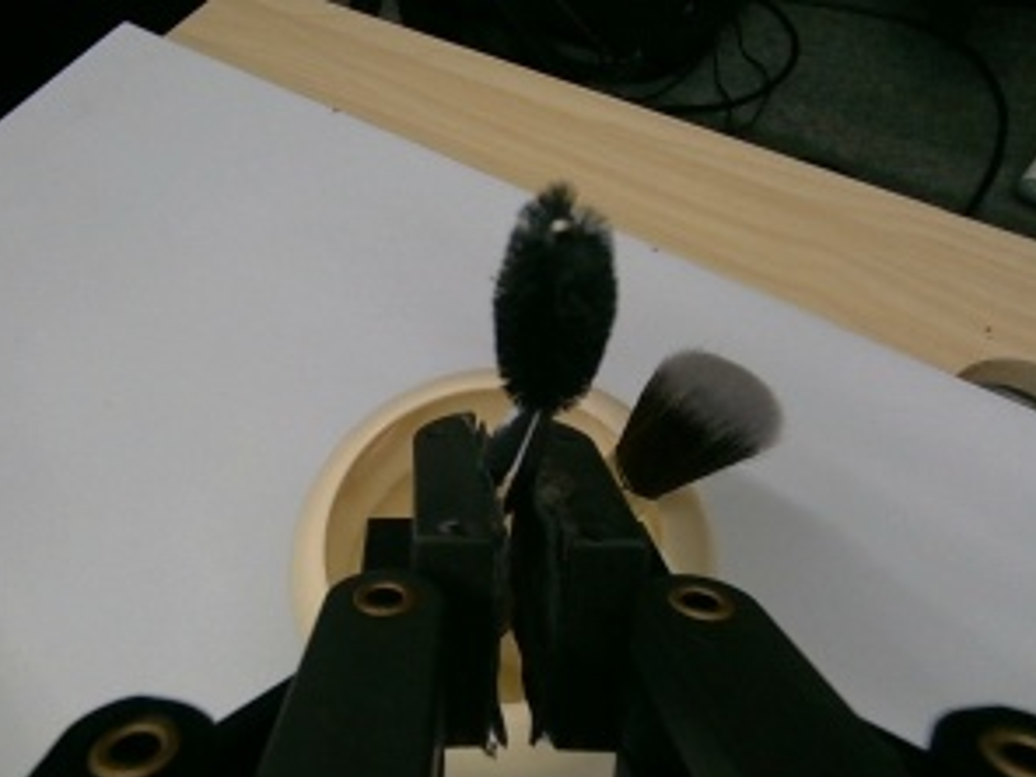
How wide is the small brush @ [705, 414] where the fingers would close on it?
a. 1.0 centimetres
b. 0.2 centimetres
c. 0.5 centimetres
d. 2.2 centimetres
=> d
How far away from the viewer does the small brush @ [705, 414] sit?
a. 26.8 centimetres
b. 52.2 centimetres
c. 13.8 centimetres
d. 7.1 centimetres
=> c
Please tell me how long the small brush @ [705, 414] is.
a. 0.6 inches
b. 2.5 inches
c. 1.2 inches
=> c
